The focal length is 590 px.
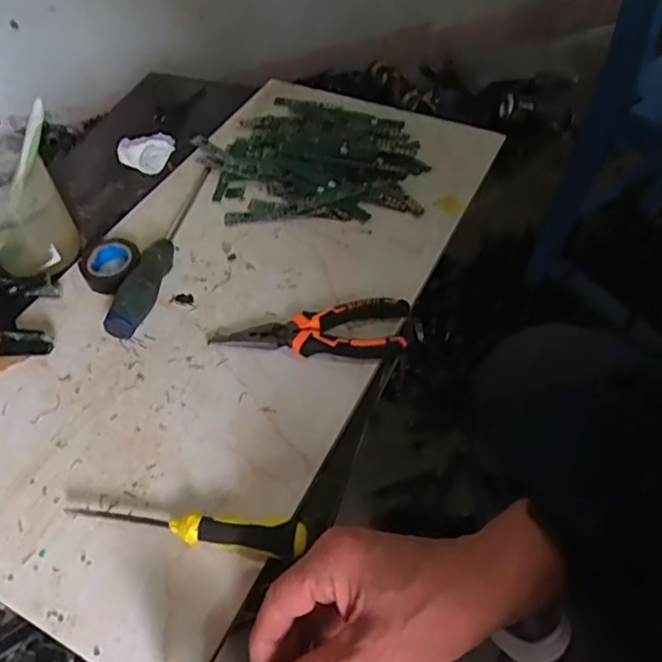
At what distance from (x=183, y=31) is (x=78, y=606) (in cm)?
124.9

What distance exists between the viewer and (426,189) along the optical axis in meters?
0.59

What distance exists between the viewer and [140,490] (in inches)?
15.81

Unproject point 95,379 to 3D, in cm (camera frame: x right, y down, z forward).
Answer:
(-18.4, 3.8, 46.1)

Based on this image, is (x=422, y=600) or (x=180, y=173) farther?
(x=180, y=173)

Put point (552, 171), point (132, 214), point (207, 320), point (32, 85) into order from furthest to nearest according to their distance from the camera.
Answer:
point (32, 85), point (552, 171), point (132, 214), point (207, 320)

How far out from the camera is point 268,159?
0.60m

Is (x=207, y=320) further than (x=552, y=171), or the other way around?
(x=552, y=171)

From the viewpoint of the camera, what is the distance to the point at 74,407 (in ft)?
1.47

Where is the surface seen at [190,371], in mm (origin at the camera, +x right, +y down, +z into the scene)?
(-111, 32, 466)

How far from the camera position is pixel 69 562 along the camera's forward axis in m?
0.37

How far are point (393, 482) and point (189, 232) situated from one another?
0.47 m

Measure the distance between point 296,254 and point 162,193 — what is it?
0.17 m

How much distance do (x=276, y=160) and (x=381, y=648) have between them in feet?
1.52

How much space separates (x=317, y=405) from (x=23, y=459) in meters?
0.21

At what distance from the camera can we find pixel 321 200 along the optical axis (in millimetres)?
569

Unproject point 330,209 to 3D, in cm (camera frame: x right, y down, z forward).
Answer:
(0.0, -11.7, 56.6)

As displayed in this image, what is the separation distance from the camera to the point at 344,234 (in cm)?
55.4

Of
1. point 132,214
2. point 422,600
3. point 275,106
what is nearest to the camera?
point 422,600

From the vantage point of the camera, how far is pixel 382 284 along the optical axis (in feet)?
1.66

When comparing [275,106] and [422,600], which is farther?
[275,106]

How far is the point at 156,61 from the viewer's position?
130.5 centimetres

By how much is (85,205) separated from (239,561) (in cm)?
41.0
